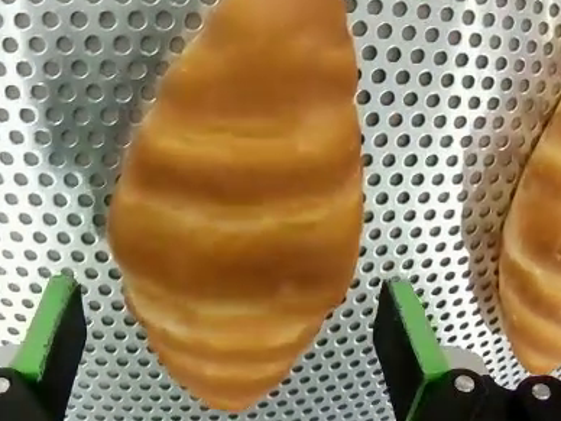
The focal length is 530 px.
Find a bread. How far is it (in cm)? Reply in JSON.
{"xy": [236, 210], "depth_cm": 11.9}
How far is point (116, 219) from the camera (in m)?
0.133
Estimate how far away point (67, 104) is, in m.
0.148
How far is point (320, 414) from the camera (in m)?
0.209
